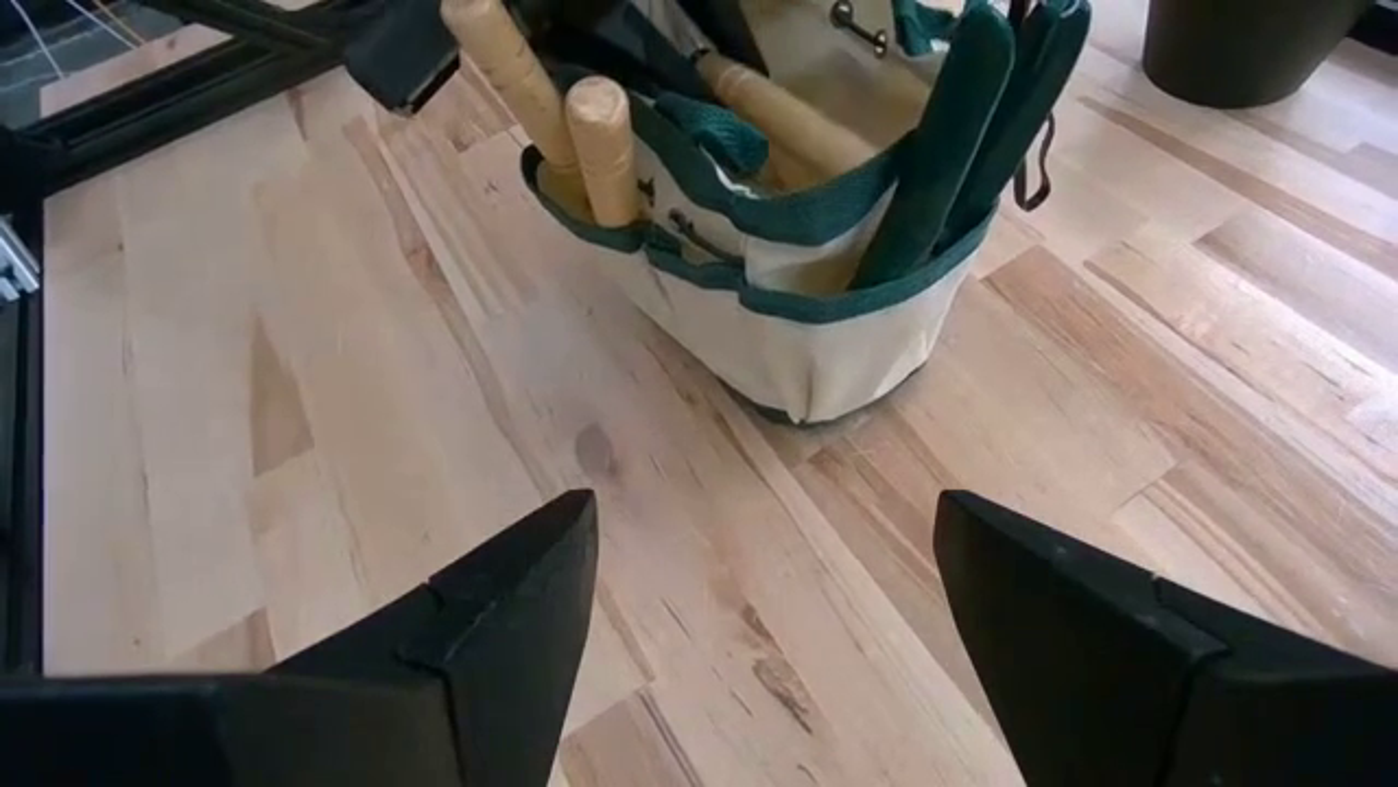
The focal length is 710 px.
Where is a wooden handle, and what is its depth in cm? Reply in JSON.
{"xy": [599, 108], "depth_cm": 19.0}
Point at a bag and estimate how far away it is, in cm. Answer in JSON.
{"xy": [798, 283], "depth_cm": 22.2}
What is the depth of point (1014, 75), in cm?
18.9
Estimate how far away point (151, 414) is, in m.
0.386
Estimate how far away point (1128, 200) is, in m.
0.360
